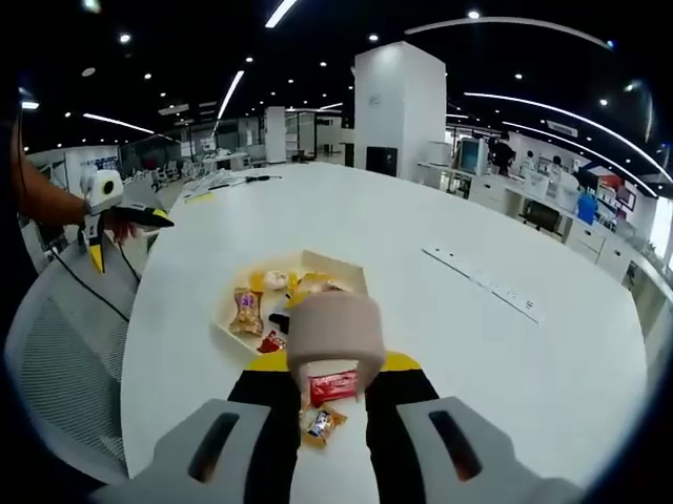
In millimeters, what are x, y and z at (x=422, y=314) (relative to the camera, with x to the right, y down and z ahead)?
(124, 84, 288)

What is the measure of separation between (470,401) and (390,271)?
25.9cm

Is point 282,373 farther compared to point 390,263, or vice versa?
point 390,263

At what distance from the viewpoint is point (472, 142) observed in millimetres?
1788

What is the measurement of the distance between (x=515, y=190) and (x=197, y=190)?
255.2cm

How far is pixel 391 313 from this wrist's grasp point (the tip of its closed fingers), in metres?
0.181

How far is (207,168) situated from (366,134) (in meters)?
4.248

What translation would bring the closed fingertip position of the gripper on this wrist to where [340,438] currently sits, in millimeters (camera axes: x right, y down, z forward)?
(-6, 107, 20)

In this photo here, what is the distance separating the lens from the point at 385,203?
29.62 inches

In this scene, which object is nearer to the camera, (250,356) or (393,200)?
(250,356)

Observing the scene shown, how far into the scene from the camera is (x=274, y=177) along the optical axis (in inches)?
47.61

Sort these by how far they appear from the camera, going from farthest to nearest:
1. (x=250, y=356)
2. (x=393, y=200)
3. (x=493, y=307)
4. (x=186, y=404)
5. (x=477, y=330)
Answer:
(x=393, y=200)
(x=493, y=307)
(x=477, y=330)
(x=250, y=356)
(x=186, y=404)

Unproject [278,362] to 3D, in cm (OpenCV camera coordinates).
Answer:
(-2.4, 4.7, 8.8)

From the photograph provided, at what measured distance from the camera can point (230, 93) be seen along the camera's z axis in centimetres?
401.8

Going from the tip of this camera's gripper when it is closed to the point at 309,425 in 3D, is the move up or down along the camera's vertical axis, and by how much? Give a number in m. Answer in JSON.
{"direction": "down", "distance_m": 0.096}

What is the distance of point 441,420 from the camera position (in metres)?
0.048

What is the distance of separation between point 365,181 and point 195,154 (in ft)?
22.959

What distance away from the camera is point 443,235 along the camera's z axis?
52.3 centimetres

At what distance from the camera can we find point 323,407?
0.170m

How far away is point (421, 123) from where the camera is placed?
253.9 cm

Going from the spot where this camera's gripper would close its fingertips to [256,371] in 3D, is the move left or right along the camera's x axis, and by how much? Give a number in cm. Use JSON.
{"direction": "left", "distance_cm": 4.4}

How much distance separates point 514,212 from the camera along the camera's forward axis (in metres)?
2.074

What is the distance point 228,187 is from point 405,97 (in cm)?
251.8

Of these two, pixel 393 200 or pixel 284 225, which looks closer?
pixel 284 225

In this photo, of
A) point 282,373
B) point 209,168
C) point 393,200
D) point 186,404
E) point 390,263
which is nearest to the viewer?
point 282,373

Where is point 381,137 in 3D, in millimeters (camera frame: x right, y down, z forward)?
(672, -1678, 2804)

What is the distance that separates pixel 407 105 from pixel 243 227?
9.273 feet
